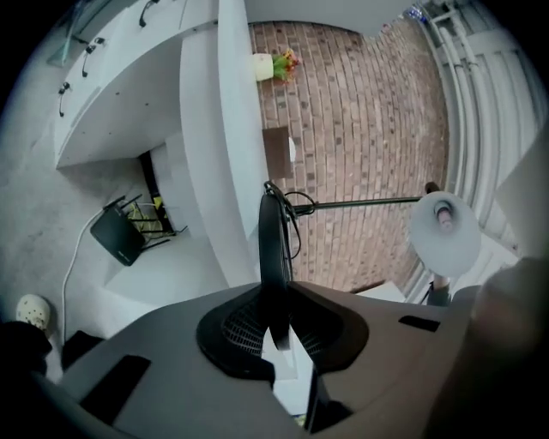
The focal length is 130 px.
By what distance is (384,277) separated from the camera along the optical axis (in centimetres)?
105.2

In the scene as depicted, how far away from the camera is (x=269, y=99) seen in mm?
485

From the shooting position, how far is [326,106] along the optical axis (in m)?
0.503

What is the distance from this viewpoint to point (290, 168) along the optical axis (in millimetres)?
481

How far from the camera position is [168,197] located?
587mm

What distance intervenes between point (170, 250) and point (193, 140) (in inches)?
23.66

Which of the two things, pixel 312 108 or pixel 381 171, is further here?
pixel 381 171

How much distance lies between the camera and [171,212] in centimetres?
62.3

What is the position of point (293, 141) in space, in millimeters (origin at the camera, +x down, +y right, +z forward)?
(-378, 85, 573)

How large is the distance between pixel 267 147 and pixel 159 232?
0.741 meters

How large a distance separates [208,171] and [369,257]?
1207mm

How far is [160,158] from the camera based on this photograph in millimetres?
495

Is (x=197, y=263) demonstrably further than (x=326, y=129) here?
No

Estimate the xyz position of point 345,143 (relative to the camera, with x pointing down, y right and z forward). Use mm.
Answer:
(-395, 362, 579)

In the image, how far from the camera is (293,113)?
0.518m

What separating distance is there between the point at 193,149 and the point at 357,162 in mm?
780

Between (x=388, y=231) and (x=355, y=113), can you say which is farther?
(x=388, y=231)

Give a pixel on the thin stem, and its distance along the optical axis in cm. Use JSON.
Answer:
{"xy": [360, 203], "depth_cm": 20.5}
